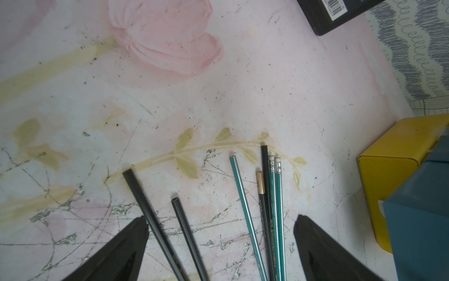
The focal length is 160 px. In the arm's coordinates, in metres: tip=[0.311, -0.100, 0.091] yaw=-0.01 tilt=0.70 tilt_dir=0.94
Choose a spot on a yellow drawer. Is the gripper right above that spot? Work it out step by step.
Yellow drawer: pixel (389, 175)
Spot straight below the gripper: (189, 195)
Error right in the picture ≈ 0.314 m
Error up in the picture ≈ 0.004 m
Picture right, in the arm's axes = (cos(yaw), sin(yaw)) = (cos(-0.01), sin(-0.01)) = (1.000, -0.010)
Picture up, in the arm's axes = (-sin(yaw), cos(yaw)) = (0.010, 1.000)
Move = error right × picture right + error up × picture up = 0.314 × (1.000, -0.010) + 0.004 × (0.010, 1.000) = (0.314, 0.001) m
New position = tip + move = (0.311, -0.100) + (0.314, 0.001) = (0.625, -0.099) m
Distance to move = √(0.314² + 0.001²) = 0.314 m
Lined up (within 0.02 m)? 0.314 ≥ 0.02, so no
